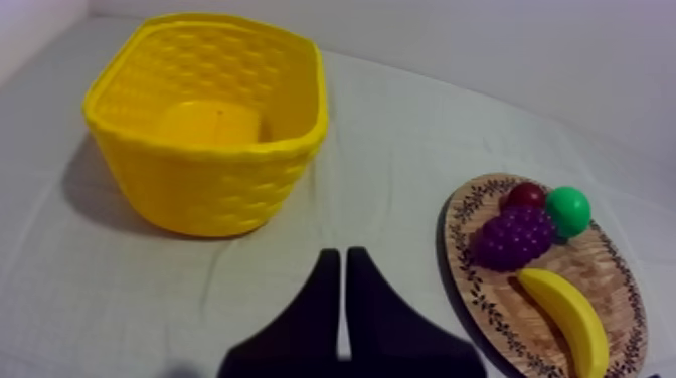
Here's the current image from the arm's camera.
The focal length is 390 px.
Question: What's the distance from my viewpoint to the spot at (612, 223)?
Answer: Roughly 21.4 inches.

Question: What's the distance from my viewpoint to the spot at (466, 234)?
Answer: Roughly 16.3 inches.

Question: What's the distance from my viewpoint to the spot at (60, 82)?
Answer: Roughly 18.1 inches.

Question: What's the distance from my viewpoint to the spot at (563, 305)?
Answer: Roughly 13.5 inches.

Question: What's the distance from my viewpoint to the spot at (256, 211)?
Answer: Roughly 12.8 inches.

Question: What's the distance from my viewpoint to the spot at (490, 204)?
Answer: Roughly 18.3 inches.

